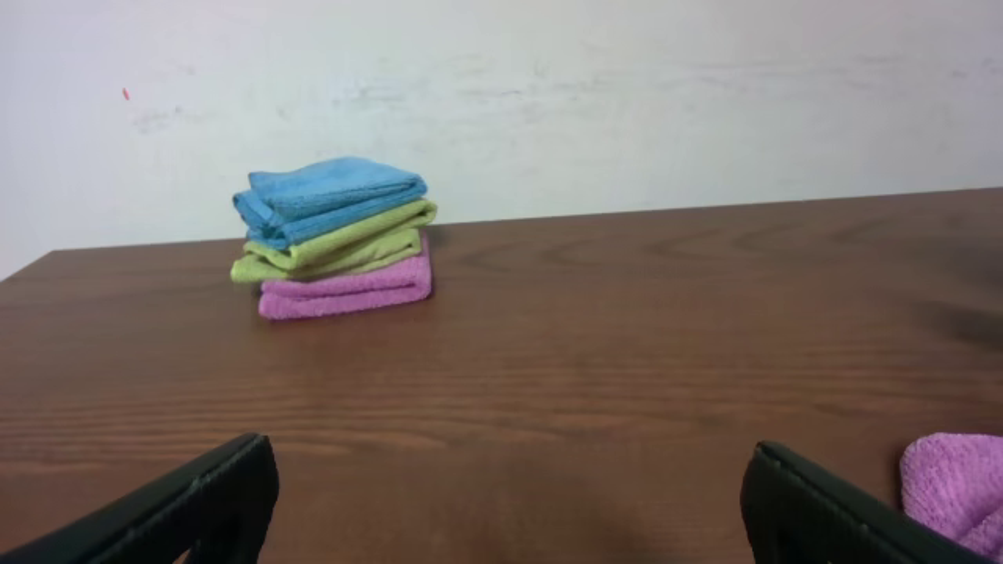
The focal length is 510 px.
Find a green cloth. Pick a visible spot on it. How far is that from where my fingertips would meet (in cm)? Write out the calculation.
Where the fingertips would meet: at (500, 463), depth ~ 9.5 cm
Green cloth: at (378, 242), depth ~ 48.3 cm
Forward = object depth - fingertip depth = 48.3 - 9.5 = 38.8 cm
Right of the fingertips ~ -12.0 cm
Down from the fingertips ~ -7.3 cm
Distance = sqrt(forward**2 + right**2 + down**2) = sqrt(38.8**2 + (-12.0)**2 + (-7.3)**2) = 41.3 cm
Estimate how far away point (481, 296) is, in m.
0.48
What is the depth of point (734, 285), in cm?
46.6
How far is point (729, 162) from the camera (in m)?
0.63
